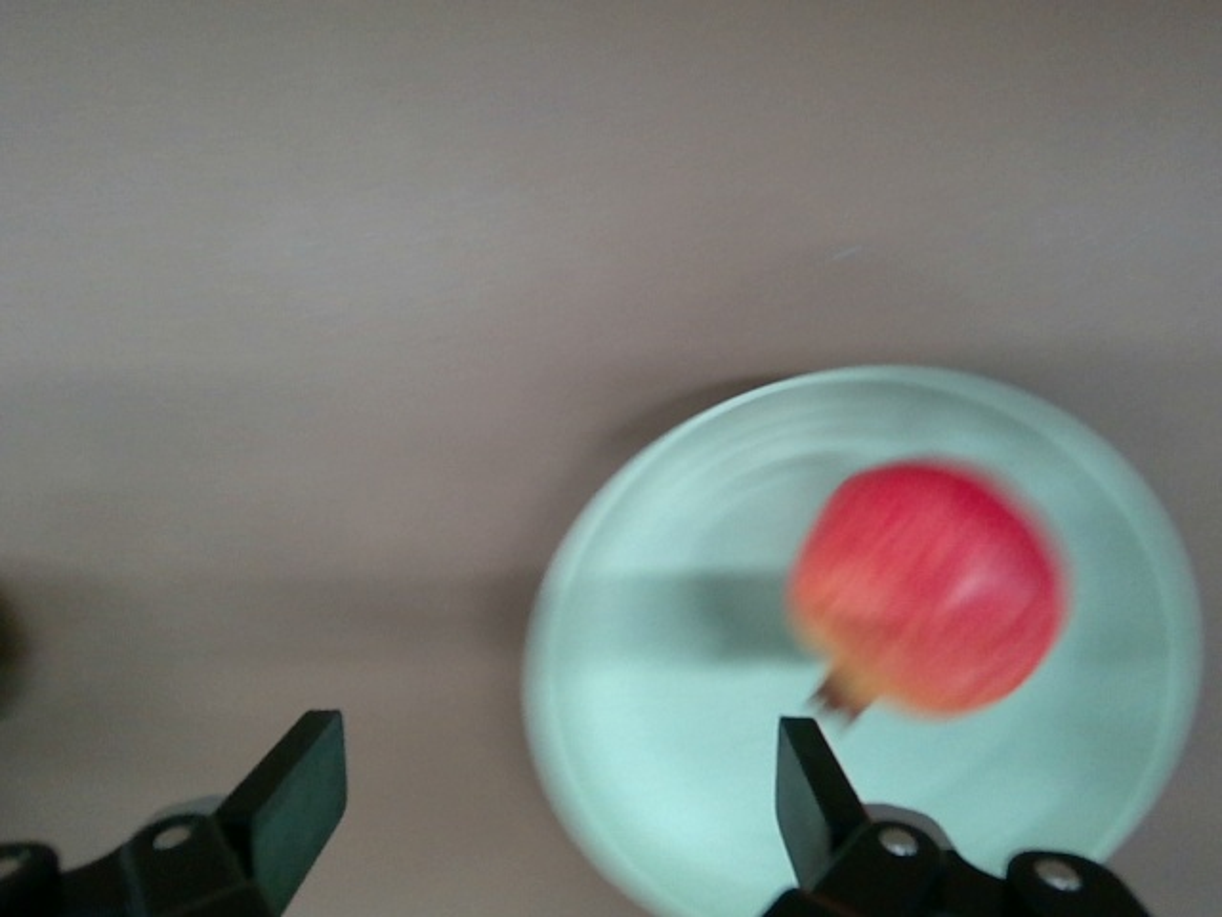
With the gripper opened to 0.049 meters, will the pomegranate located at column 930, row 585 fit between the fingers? No
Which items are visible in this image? The image shows a pomegranate, a pale green plate, two black gripper fingers, a plain greyish-brown surface and part of a dark, blurry object at the left edge.
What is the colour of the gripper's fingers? The gripper's fingers are black.
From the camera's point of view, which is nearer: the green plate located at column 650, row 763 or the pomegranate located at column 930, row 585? The pomegranate
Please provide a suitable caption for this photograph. A pomegranate rests on a pale green plate in front of an open robotic gripper.
